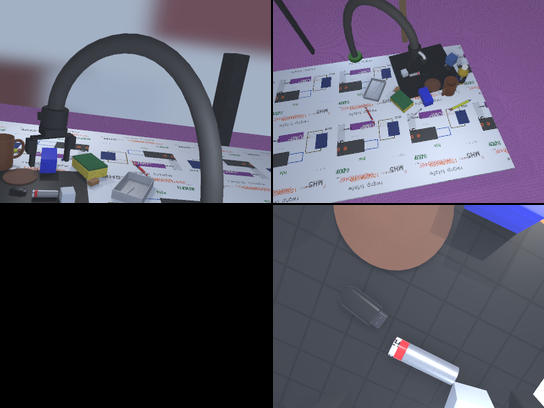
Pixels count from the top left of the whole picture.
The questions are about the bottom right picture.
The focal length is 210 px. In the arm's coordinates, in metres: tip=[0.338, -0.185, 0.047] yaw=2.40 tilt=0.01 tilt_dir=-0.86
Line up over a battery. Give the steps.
Battery: at (424, 361)
Going straight down, the gripper lands at: (432, 347)
Gap right in the picture ≈ -0.007 m
Gap up in the picture ≈ -0.007 m
Picture right, in the arm's axes = (cos(yaw), sin(yaw)) = (cos(2.40), sin(2.40)) = (-0.737, 0.675)
Picture up, in the arm's axes = (-sin(yaw), cos(yaw)) = (-0.675, -0.737)
Move = gap right * picture right + gap up * picture up = -0.007 * (-0.737, 0.675) + (-0.007) * (-0.675, -0.737) = (0.010, 0.000) m
Goal = tip + move = (0.338, -0.185) + (0.010, 0.000) = (0.348, -0.185) m
Distance to move = sqrt(0.010^2 + 0.000^2) = 0.010 m
Lined up already (within 0.02 m)? 0.010 < 0.02, so yes
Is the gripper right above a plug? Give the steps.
Plug: at (362, 306)
Going straight down, the gripper lands at: (432, 347)
Gap right in the picture ≈ -0.061 m
Gap up in the picture ≈ 0.040 m
Picture right, in the arm's axes = (cos(yaw), sin(yaw)) = (cos(2.40), sin(2.40)) = (-0.737, 0.675)
Picture up, in the arm's axes = (-sin(yaw), cos(yaw)) = (-0.675, -0.737)
Move = gap right * picture right + gap up * picture up = -0.061 * (-0.737, 0.675) + 0.040 * (-0.675, -0.737) = (0.018, -0.071) m
Goal = tip + move = (0.338, -0.185) + (0.018, -0.071) = (0.356, -0.256) m
Distance to move = sqrt(0.018^2 + (-0.071)^2) = 0.073 m
Lined up (within 0.02 m)? 0.073 >= 0.02, so no
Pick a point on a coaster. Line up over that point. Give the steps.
Coaster: at (395, 232)
Going straight down, the gripper lands at: (432, 347)
Gap right in the picture ≈ -0.032 m
Gap up in the picture ≈ 0.101 m
Picture right, in the arm's axes = (cos(yaw), sin(yaw)) = (cos(2.40), sin(2.40)) = (-0.737, 0.675)
Picture up, in the arm's axes = (-sin(yaw), cos(yaw)) = (-0.675, -0.737)
Move = gap right * picture right + gap up * picture up = -0.032 * (-0.737, 0.675) + 0.101 * (-0.675, -0.737) = (-0.045, -0.096) m
Goal = tip + move = (0.338, -0.185) + (-0.045, -0.096) = (0.293, -0.281) m
Distance to move = sqrt((-0.045)^2 + (-0.096)^2) = 0.106 m
Lined up already (within 0.02 m)? 0.106 >= 0.02, so no
